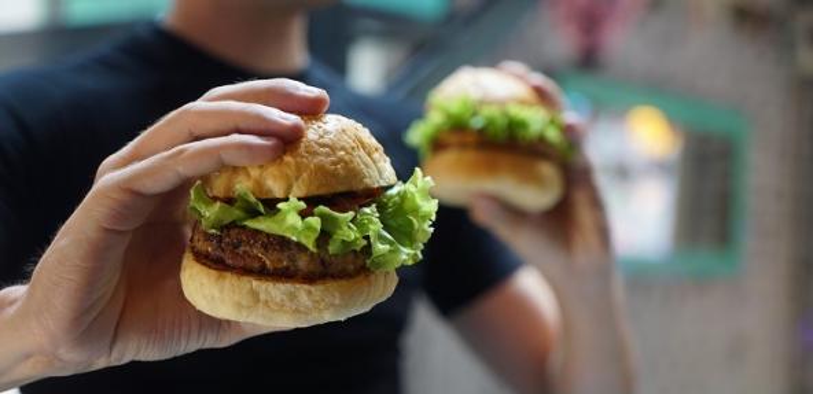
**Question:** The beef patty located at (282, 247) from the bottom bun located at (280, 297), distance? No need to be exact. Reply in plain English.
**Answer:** 1 inch

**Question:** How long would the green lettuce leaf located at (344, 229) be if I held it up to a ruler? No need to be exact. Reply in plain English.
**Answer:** I'd put the green lettuce leaf located at (344, 229) at 4 inches.

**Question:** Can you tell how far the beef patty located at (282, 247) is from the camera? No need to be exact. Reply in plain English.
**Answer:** Estimated at 25 inches.

